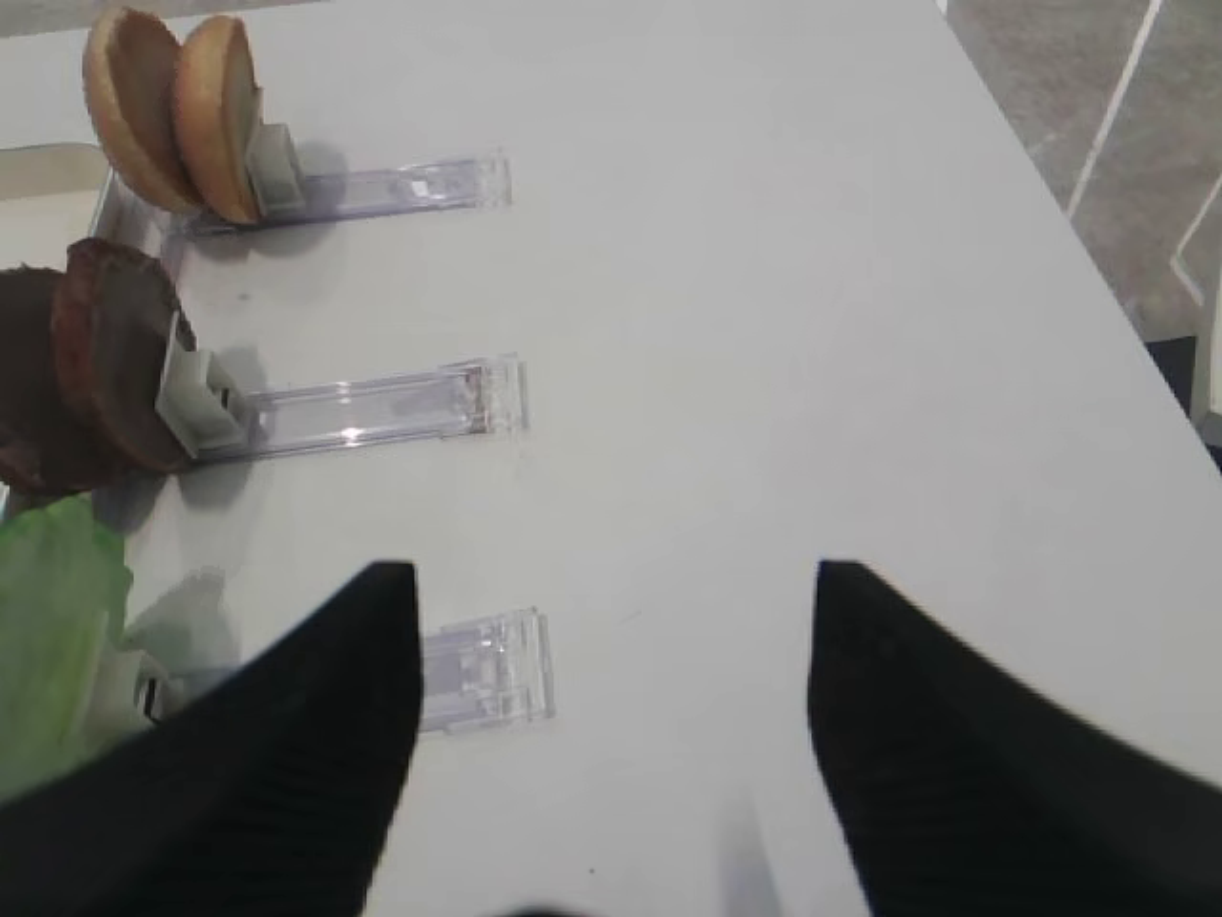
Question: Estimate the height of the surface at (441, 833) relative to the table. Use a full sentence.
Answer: Relative to the table, the height of the surface at (441, 833) is 0.0 cm.

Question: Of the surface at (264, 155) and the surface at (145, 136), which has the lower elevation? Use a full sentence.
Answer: The one that's lower is the surface at (264, 155).

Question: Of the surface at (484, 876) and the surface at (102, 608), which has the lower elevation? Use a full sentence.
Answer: The one that's lower is the surface at (484, 876).

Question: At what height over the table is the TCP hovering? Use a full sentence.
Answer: The fingertips are 20.7 cm off the table.

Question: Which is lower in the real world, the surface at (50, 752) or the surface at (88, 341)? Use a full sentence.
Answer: The one that's lower is the surface at (50, 752).

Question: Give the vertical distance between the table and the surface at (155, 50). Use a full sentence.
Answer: Relative to the table, the height of the surface at (155, 50) is 8.9 cm.

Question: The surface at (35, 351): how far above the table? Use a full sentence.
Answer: Measured up from the table, the surface at (35, 351) is at 7.7 cm.

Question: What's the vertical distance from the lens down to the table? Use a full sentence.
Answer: The lens's height over the table is 32.0 cm.

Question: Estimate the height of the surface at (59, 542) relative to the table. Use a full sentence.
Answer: Relative to the table, the height of the surface at (59, 542) is 6.9 cm.

